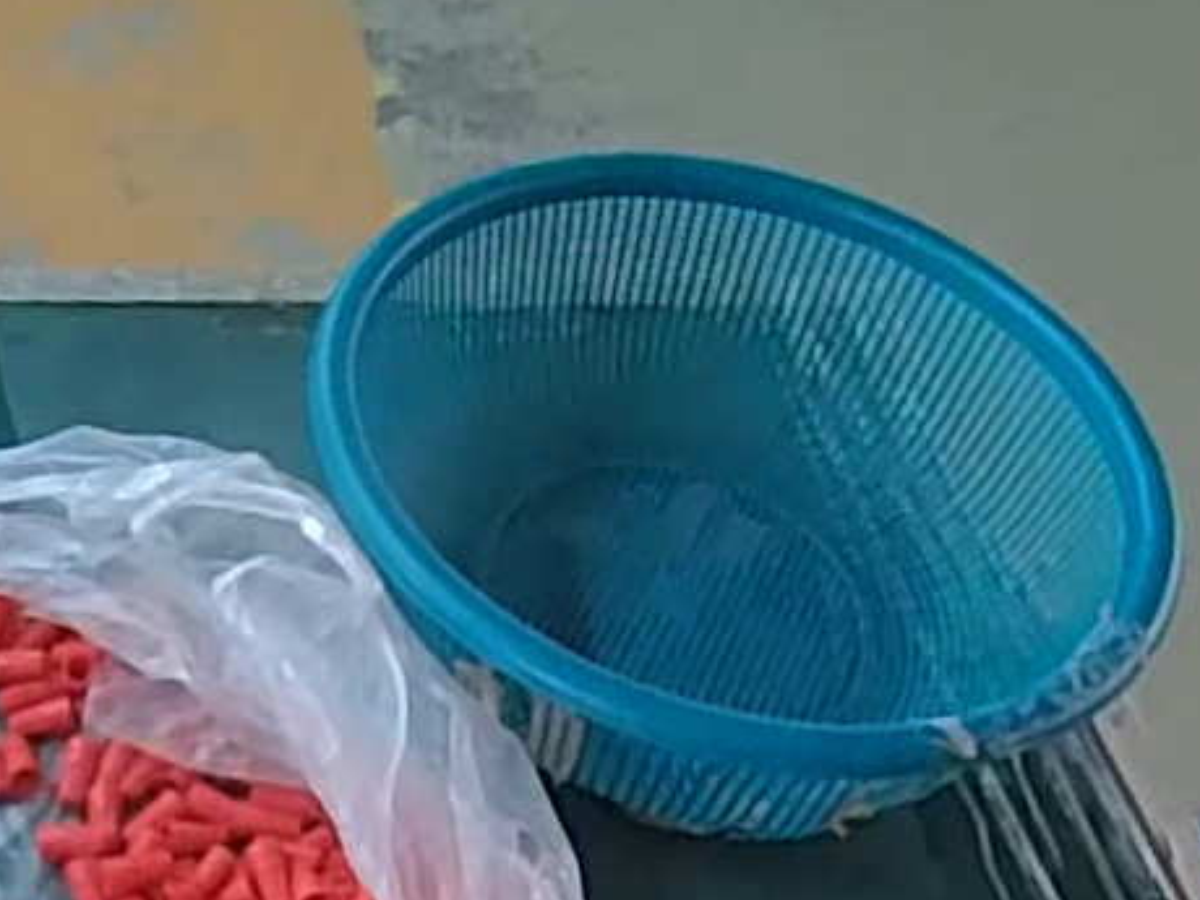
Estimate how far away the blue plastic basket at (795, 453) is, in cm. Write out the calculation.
Endpoints: (325, 479), (1170, 479)
Actual span: about 30.3 cm
Span in the image = 1170 - 325 = 845 px
Focal length: about 1730 px
Distance from the camera = focal length * actual span / span in the image = 1730 * 30.3 / 845 = 62.0 cm
